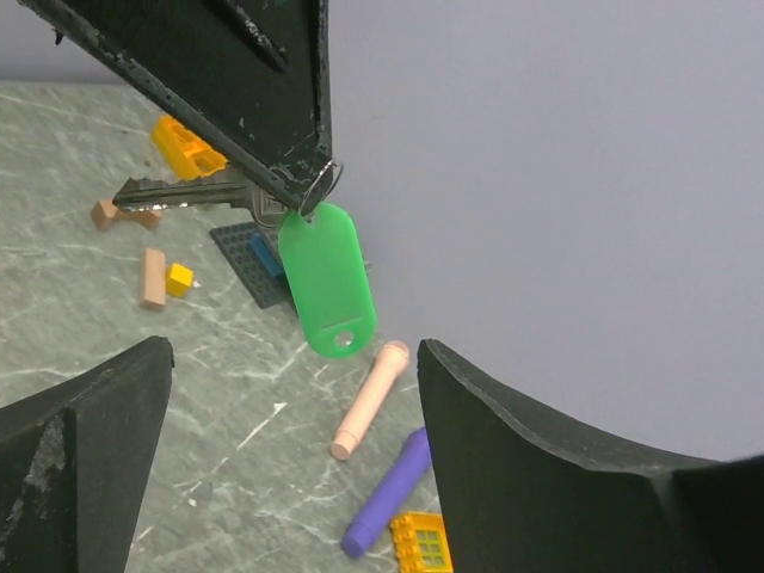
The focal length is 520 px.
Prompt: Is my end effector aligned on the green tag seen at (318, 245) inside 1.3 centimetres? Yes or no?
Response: No.

